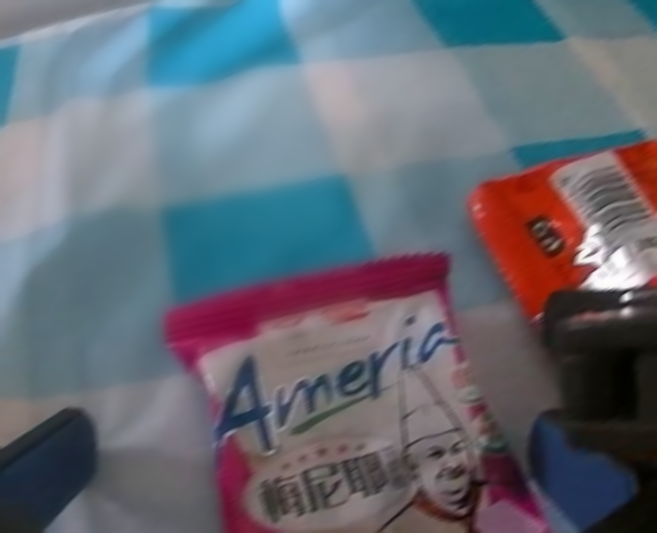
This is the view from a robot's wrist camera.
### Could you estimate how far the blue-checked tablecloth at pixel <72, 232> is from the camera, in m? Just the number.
0.181

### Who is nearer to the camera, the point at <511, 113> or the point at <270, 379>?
point at <270, 379>

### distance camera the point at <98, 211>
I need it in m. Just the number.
0.185

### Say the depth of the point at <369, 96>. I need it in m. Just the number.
0.220

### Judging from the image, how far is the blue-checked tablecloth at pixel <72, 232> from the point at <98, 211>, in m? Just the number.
0.010

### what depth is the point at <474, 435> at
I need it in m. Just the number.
0.135

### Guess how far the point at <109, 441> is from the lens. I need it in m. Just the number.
0.148

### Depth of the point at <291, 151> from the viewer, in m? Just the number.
0.203

